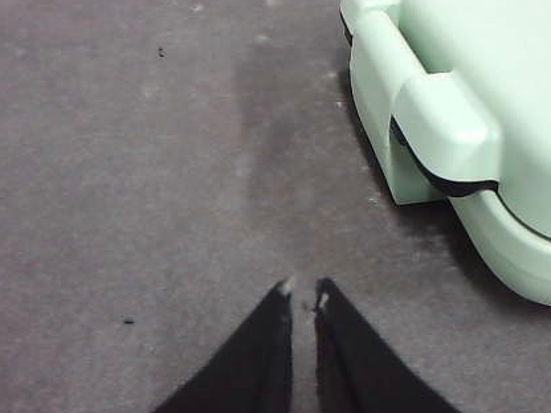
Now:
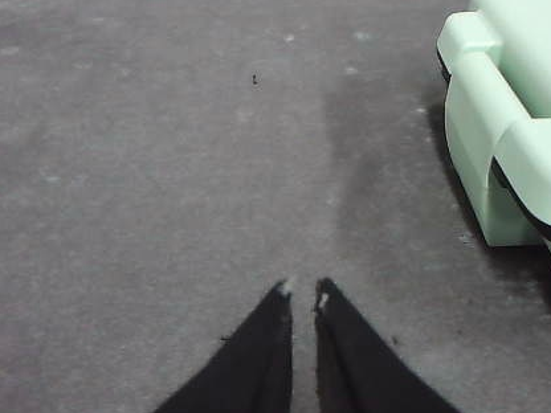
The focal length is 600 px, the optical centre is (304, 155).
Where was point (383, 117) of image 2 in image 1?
[294, 83]
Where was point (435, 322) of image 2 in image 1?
[344, 284]
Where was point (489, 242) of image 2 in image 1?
[397, 201]
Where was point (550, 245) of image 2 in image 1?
[449, 198]
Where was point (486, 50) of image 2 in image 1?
[385, 9]
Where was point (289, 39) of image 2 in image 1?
[197, 8]
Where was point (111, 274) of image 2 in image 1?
[5, 266]
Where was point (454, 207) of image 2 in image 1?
[365, 169]
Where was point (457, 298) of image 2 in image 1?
[366, 258]
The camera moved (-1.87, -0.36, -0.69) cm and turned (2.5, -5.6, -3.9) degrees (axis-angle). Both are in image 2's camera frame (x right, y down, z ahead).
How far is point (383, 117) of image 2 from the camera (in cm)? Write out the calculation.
Match in image 1: (294, 83)
Lens distortion: small
Corrected for the turn = (294, 83) rotated by (-2.5, 5.6, 3.9) degrees = (357, 111)
Disparity in x = 357 - 383 = -26 px
Pixels from centre = 357 - 304 = 53 px
Depth = (focal length * move right - pixels from centre * move ahead) / disparity = (600 * (-1.87) - 53 * (-0.69)) / (-26) = (-1122 - (-36.57)) / (-26) = -1085.43 / (-26) = 41.7 cm
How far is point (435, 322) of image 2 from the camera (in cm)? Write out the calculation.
Match in image 1: (344, 284)
Lens distortion: small
Corrected for the turn = (344, 284) rotated by (-2.5, 5.6, 3.9) degrees = (394, 318)
Disparity in x = 394 - 435 = -41 px
Pixels from centre = 394 - 304 = 90 px
Depth = (focal length * move right - pixels from centre * move ahead) / disparity = (600 * (-1.87) - 90 * (-0.69)) / (-41) = (-1122 - (-62.1)) / (-41) = -1059.9 / (-41) = 25.9 cm
